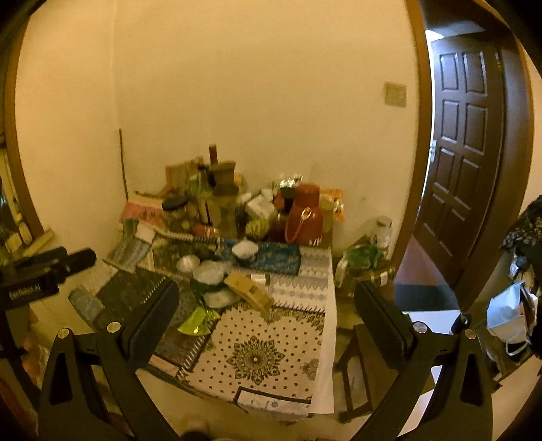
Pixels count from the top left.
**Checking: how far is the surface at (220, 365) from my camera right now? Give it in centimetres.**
31.6

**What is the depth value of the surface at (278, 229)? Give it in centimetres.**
60.5

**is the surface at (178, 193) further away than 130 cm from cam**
no

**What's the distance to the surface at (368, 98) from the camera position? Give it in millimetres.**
577

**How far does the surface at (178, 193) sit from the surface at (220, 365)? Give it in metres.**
0.785

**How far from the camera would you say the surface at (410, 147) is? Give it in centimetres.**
61.1

